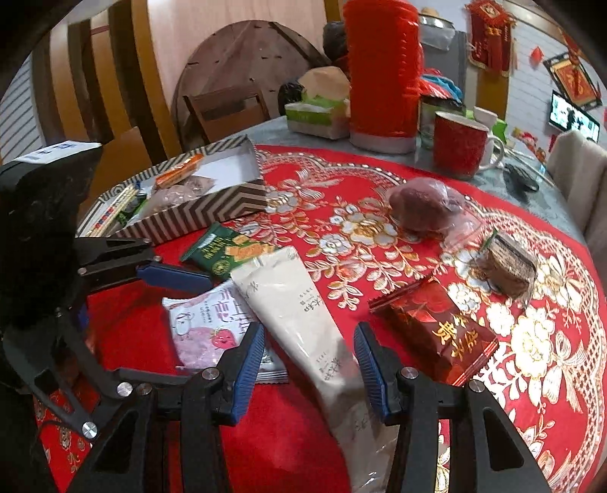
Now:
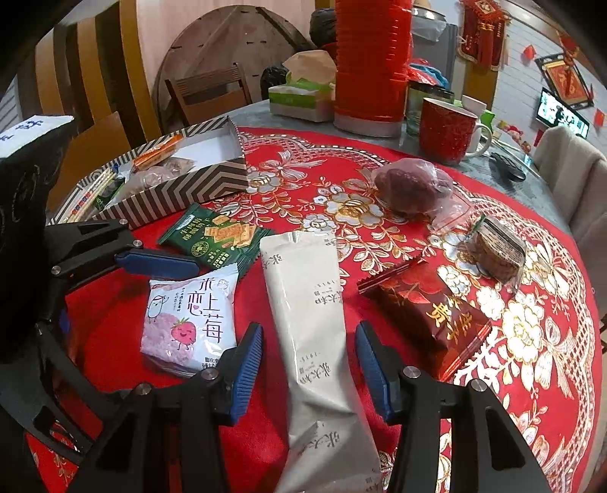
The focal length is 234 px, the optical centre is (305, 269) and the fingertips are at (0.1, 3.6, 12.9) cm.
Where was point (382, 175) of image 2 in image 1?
[396, 194]
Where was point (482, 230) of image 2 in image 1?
[492, 247]
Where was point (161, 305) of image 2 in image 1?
[188, 322]
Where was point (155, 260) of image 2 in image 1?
[171, 273]
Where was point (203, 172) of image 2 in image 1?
[223, 193]
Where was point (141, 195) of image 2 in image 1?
[164, 213]
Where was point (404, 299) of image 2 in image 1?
[412, 318]
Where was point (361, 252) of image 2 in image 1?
[374, 272]
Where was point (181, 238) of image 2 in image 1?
[202, 256]
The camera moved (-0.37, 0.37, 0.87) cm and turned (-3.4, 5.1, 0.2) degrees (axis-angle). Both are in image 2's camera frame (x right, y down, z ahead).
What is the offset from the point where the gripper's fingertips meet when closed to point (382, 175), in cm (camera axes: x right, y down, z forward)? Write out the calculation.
Same point in image 1: (396, 194)
Lens distortion: too large to triangulate
Depth by eye ≈ 19.1 cm
Right of the camera ≈ 7.0 cm
Down from the camera ≈ -8.5 cm
Offset = (right, down, depth) - fingertips = (7.0, -8.5, 19.1) - (0.1, 3.6, 12.9) = (6.9, -12.1, 6.2) cm
If I closed now, would that point be between the fingertips? no
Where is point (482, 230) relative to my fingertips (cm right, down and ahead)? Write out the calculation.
Same point in image 1: (492, 247)
Lens distortion: too large to triangulate
Depth by eye ≈ 14.7 cm
Right of the camera ≈ 14.3 cm
Down from the camera ≈ -3.1 cm
Offset = (right, down, depth) - fingertips = (14.3, -3.1, 14.7) - (0.1, 3.6, 12.9) = (14.2, -6.7, 1.8) cm
If I closed now, would that point be between the fingertips? no
